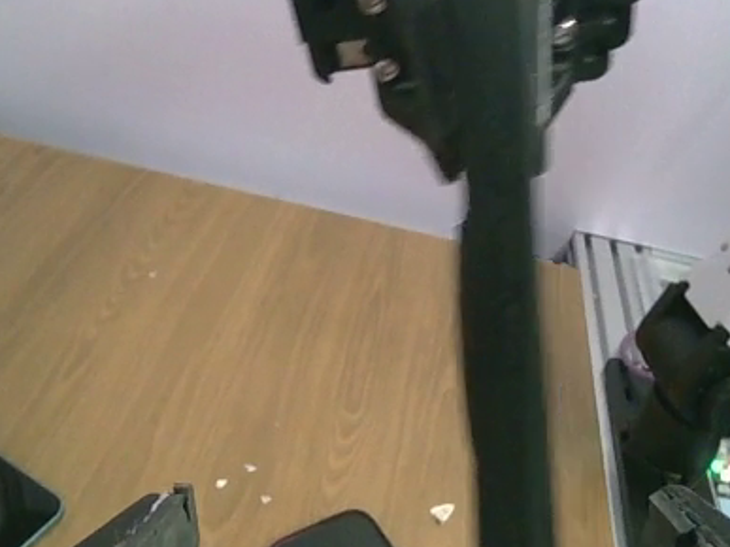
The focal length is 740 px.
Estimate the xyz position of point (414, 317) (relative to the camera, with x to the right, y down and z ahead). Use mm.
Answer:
(44, 39, 661)

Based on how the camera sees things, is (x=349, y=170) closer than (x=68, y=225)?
No

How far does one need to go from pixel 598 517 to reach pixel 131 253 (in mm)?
445

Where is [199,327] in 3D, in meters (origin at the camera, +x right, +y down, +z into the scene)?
(-0.133, 0.043, 0.606)

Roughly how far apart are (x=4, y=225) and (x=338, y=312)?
30.5 cm

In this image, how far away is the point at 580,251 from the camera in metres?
0.793

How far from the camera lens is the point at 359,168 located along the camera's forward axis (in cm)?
81.0

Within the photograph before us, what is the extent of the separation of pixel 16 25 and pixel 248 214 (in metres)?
0.315

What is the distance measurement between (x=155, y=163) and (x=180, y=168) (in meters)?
0.029

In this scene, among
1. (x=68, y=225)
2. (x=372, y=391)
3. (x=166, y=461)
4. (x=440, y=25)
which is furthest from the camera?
(x=68, y=225)

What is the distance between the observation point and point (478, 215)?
0.120 metres

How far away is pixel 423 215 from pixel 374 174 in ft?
0.242

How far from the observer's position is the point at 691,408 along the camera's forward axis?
484mm

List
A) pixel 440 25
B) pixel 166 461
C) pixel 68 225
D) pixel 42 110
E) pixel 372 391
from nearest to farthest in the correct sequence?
pixel 440 25 → pixel 166 461 → pixel 372 391 → pixel 68 225 → pixel 42 110

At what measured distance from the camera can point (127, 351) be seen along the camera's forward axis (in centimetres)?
57.3

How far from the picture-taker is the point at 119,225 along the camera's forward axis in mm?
695

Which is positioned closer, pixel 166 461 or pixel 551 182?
pixel 166 461

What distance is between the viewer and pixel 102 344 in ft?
1.884

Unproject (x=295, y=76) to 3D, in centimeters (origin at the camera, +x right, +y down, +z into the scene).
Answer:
(-7.1, -20.2, 76.1)

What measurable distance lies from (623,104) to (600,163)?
0.069 metres

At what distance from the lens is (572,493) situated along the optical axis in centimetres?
53.3

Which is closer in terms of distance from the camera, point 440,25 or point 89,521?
point 440,25

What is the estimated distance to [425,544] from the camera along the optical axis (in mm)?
481
